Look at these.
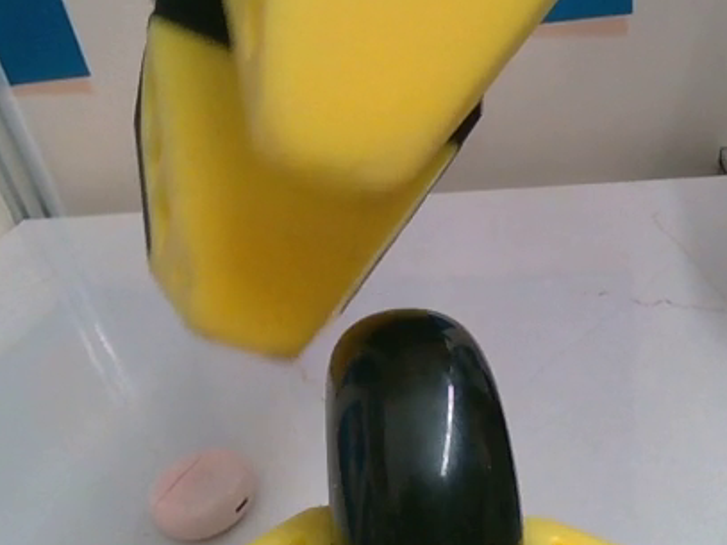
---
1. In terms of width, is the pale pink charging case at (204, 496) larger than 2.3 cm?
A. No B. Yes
B
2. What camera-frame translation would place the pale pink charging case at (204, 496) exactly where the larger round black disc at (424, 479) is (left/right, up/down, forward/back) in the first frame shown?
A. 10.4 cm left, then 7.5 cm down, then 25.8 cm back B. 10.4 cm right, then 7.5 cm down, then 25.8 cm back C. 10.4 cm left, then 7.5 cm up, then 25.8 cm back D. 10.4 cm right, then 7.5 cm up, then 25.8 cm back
D
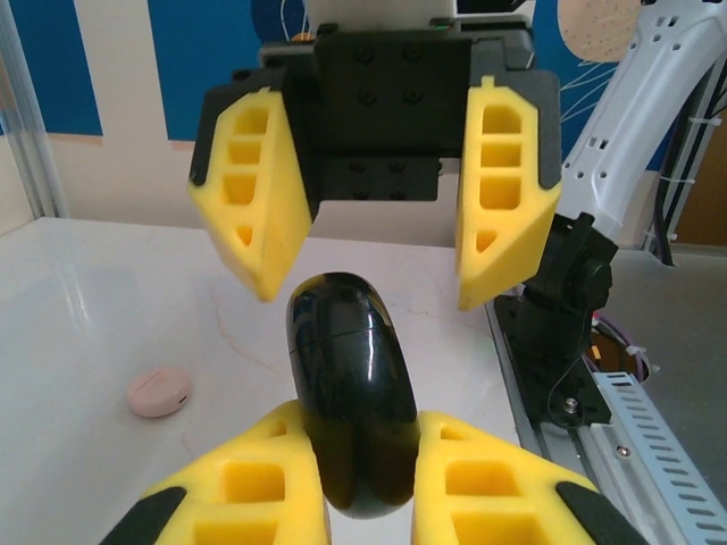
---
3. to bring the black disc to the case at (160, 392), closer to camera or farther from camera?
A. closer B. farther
B
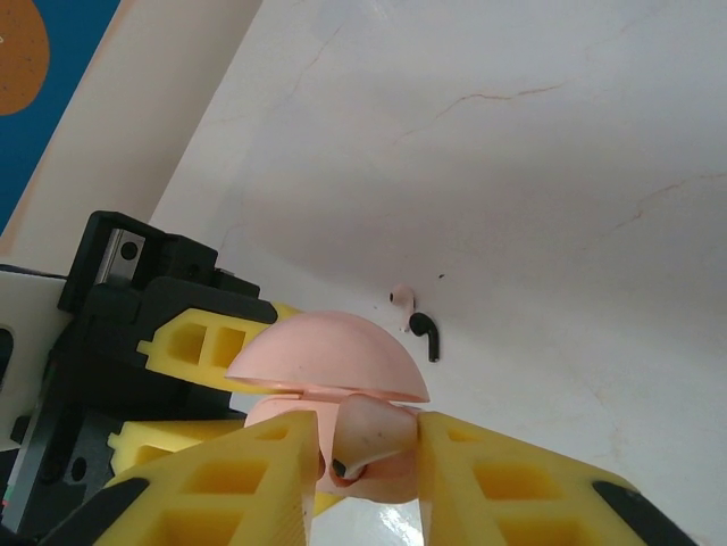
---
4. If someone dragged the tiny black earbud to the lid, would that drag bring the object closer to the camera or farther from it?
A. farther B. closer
B
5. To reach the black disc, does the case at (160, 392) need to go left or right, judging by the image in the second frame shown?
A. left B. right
B
